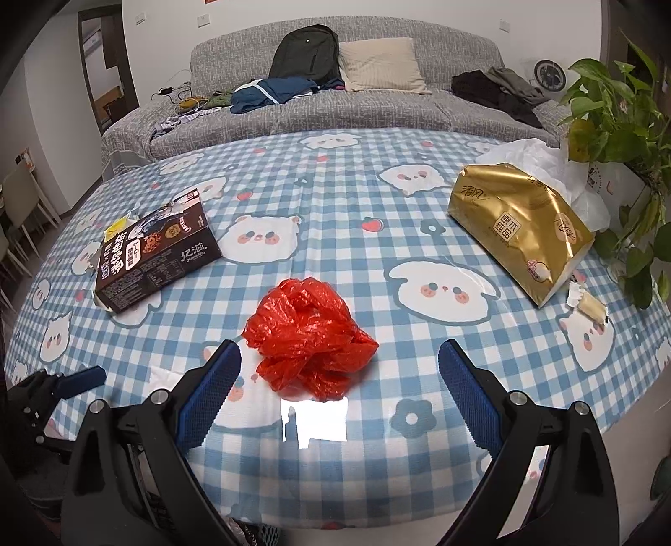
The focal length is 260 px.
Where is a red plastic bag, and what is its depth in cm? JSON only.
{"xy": [306, 336], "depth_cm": 14.1}
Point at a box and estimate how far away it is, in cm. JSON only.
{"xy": [166, 245], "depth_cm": 20.7}
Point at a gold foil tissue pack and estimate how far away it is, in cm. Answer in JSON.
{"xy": [523, 222], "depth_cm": 20.4}
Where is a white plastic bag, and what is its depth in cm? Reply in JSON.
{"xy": [546, 164], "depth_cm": 28.9}
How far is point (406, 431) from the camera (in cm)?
14.8
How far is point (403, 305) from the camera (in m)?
0.213
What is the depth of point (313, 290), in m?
0.160
